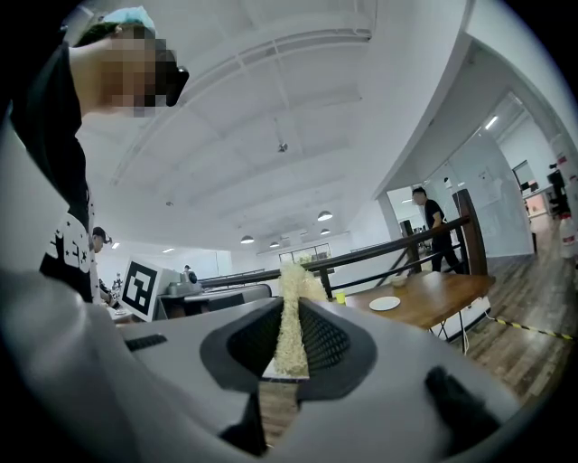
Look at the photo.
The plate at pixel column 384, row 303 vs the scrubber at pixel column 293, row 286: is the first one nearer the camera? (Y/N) N
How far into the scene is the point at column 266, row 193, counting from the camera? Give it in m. 4.72 metres
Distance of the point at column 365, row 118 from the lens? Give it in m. 2.04 metres
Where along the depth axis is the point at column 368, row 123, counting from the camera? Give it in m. 2.01 metres
